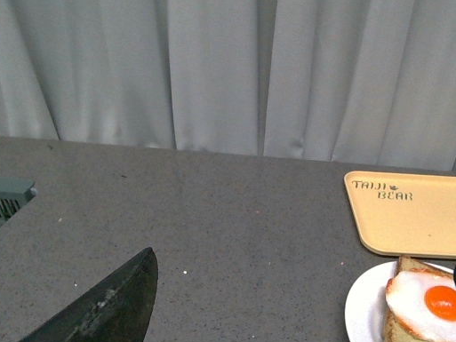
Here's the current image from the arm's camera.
Along its own axes, the gripper should go toward the plate near (364, 310) by 97 millimeters to the right and 239 millimeters down.
The forward offset of the plate near (364, 310) from the gripper's fingertips along the approach axis is 201 millimeters.
